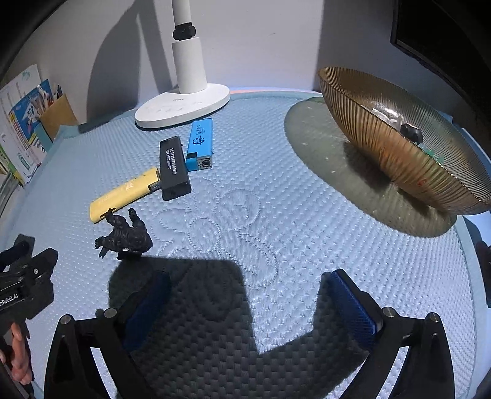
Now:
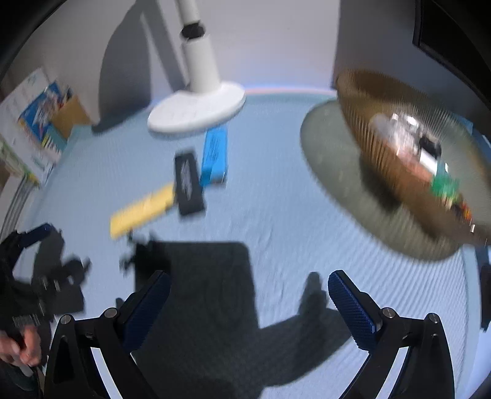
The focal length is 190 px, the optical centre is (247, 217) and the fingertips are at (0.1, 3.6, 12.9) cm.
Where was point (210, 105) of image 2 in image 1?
[197, 101]
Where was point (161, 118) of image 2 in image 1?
[147, 114]
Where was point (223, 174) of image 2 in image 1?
[208, 158]
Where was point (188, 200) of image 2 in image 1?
[172, 182]
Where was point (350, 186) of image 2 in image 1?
[336, 168]
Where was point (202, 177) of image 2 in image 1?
[187, 161]
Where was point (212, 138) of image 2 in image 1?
[198, 127]
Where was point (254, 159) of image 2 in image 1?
[239, 146]
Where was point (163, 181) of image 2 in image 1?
[147, 167]
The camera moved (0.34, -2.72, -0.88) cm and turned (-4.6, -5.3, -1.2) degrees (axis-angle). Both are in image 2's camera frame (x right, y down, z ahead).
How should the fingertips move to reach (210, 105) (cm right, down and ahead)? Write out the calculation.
Match in image 1: (197, 101)
Lens distortion: too large to triangulate
Estimated depth: about 21.8 cm
Right of the camera: about -4.9 cm
Down from the camera: about -14.9 cm
Offset = (right, down, depth) - fingertips = (-4.9, -14.9, 21.8) - (0.1, 3.6, 12.9) = (-5.0, -18.5, 8.9) cm
Between the fingers? no
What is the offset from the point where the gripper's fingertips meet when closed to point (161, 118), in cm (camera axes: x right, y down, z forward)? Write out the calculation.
Match in image 1: (147, 114)
Lens distortion: too large to triangulate
Estimated depth: about 21.9 cm
Right of the camera: about -12.0 cm
Down from the camera: about -13.7 cm
Offset = (right, down, depth) - fingertips = (-12.0, -13.7, 21.9) - (0.1, 3.6, 12.9) = (-12.1, -17.3, 9.0) cm
Between the fingers? no
